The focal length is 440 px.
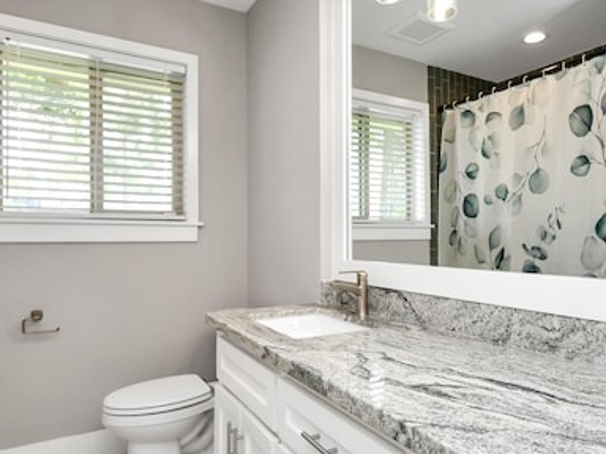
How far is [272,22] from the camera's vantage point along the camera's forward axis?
242 cm

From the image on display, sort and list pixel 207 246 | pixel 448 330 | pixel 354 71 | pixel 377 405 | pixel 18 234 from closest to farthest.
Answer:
pixel 377 405, pixel 448 330, pixel 354 71, pixel 18 234, pixel 207 246

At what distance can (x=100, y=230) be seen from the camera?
92.9 inches

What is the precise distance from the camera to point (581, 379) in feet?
2.72

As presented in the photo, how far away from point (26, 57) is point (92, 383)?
165cm

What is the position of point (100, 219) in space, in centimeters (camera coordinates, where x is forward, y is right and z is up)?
(237, -103, 3)

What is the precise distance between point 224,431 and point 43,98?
1.83 metres

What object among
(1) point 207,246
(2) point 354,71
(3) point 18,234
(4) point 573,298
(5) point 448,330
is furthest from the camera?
(1) point 207,246

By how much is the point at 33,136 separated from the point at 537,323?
2.36 meters

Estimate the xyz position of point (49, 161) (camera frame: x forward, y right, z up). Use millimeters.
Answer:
(2308, -1237, 321)

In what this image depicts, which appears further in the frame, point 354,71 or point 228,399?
point 354,71

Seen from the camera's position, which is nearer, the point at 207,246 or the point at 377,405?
the point at 377,405

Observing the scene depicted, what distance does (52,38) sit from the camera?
2.31 metres

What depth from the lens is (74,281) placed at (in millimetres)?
2320

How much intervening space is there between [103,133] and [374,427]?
2.19 metres

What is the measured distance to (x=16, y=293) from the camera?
2215 millimetres

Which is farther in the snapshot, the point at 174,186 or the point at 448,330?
the point at 174,186

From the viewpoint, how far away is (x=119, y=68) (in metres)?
2.47

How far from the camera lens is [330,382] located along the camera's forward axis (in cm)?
88

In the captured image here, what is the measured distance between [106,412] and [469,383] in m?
1.67

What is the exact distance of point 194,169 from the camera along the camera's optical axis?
2.56 m

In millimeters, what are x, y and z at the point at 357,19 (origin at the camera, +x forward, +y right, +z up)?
(1821, 234, 860)

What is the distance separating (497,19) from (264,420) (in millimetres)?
1330
